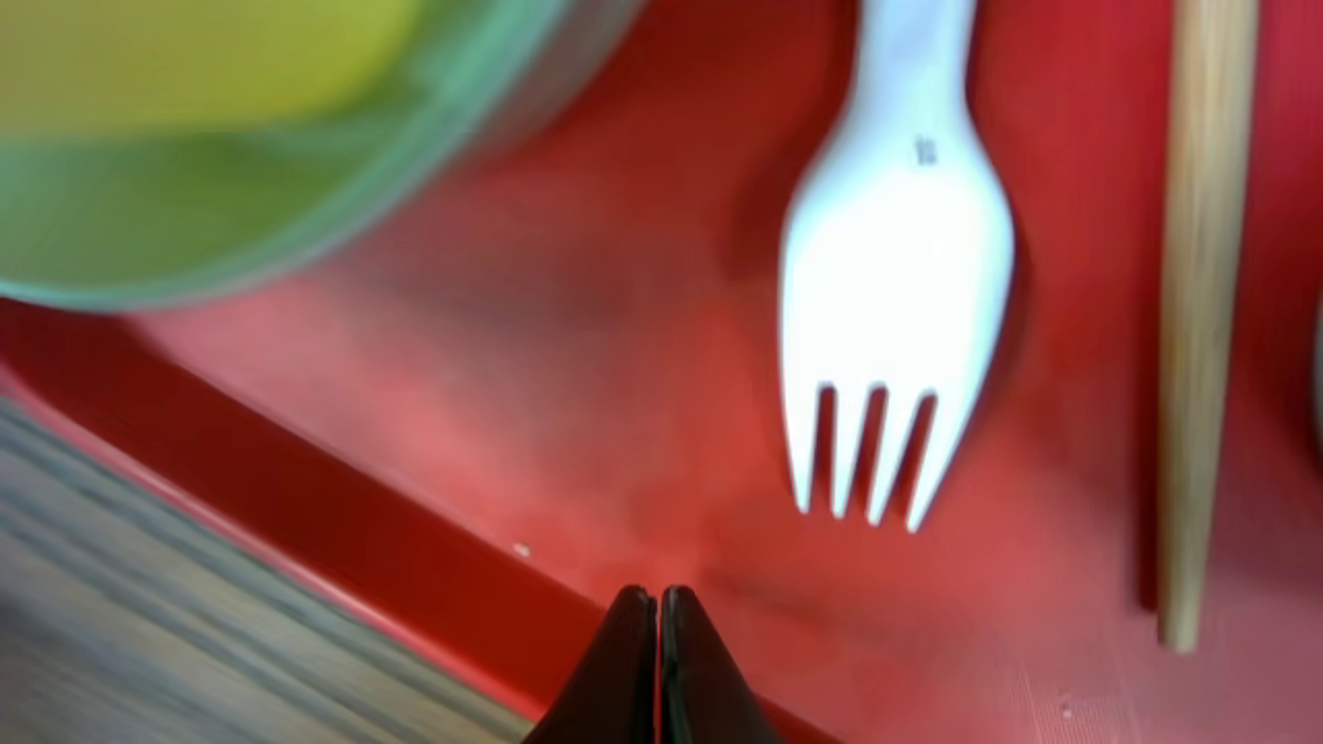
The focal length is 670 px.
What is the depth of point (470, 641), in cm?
11.0
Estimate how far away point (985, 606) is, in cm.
9.8
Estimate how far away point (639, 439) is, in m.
0.10
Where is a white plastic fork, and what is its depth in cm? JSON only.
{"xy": [898, 255], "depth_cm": 8.5}
